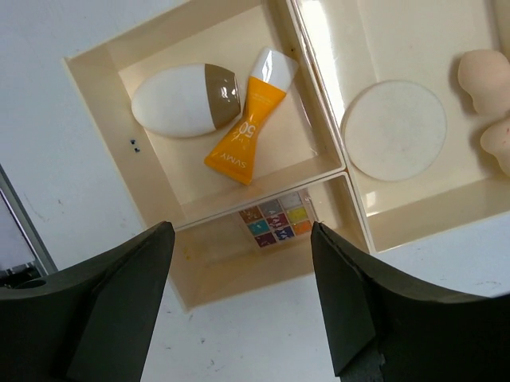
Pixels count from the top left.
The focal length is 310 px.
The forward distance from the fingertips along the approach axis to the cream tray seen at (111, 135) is 11.0 centimetres.
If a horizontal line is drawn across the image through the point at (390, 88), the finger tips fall below it.
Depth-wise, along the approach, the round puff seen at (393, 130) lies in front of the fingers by 13.5 centimetres.
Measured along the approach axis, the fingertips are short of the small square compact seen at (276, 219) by 8.3 centimetres.
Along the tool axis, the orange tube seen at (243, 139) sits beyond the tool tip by 12.3 centimetres.
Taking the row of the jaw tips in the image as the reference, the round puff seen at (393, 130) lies above it.
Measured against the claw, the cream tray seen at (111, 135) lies left.
